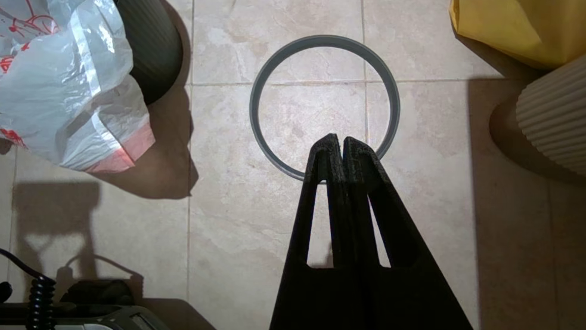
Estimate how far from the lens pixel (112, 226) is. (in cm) I'd say 66 cm.
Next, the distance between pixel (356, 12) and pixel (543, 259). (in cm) Straight line: 52 cm.
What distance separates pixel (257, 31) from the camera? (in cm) Depth: 67 cm.
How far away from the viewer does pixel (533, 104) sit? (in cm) Roughly 50 cm from the viewpoint.
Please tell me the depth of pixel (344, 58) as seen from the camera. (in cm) It's roughly 66 cm from the lens.
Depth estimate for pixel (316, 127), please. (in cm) The depth is 65 cm.
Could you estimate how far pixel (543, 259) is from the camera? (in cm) I'd say 61 cm.
